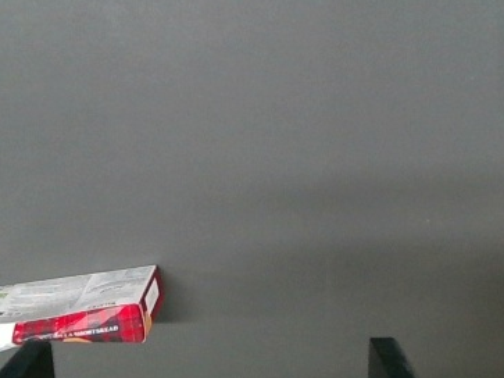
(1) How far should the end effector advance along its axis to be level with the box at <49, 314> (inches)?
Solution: 13.3 inches
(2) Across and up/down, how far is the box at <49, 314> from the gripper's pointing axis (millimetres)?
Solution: Left by 177 millimetres, down by 144 millimetres
